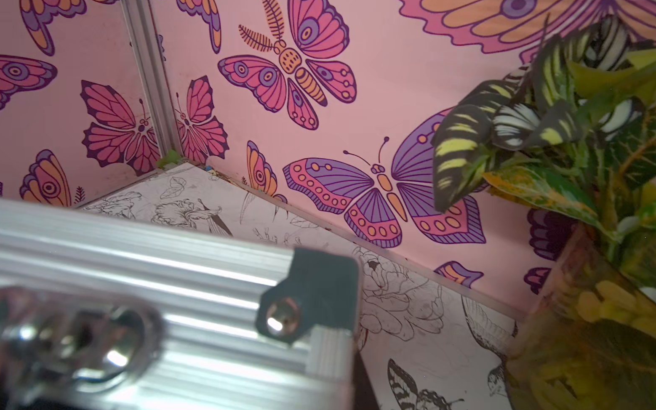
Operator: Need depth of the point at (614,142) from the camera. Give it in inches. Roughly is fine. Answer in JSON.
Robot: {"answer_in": 7}
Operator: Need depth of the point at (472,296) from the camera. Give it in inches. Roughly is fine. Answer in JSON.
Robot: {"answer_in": 14}
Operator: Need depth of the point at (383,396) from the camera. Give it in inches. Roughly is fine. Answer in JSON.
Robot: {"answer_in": 10}
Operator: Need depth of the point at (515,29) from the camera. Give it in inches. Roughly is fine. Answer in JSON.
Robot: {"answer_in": 10}
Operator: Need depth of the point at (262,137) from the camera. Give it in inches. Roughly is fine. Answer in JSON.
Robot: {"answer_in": 19}
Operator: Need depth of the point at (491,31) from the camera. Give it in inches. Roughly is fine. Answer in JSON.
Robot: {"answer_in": 10}
